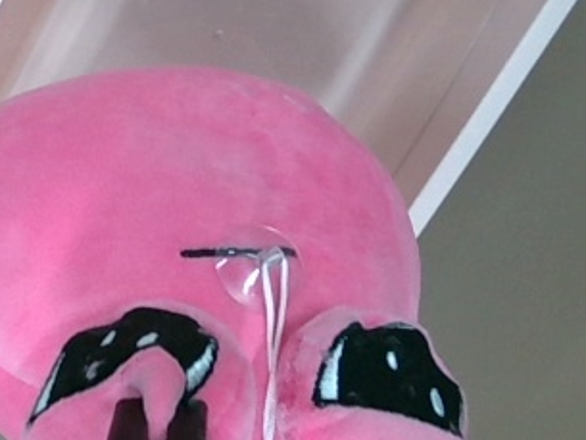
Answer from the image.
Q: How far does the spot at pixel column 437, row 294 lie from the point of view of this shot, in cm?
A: 52.4
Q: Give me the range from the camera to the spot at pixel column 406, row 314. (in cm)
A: 21.6
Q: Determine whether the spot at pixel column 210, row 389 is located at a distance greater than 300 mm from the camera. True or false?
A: false
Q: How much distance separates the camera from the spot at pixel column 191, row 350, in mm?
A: 162
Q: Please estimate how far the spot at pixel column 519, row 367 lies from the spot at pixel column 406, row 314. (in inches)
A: 14.4
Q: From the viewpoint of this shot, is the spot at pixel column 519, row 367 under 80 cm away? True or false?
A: true
